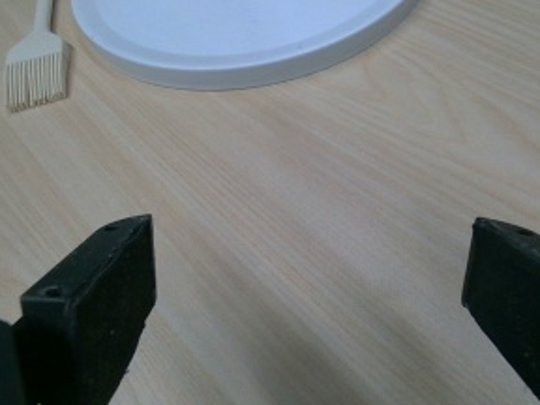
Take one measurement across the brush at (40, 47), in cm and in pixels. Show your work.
True size ≈ 3.0 cm
Opposite edges: (16, 45), (70, 50)
Size in pixels = sqrt((70 - 16)^2 + (50 - 45)^2) = 54 px
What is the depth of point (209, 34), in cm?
19.6
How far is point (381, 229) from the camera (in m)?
0.144
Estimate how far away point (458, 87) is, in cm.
17.3
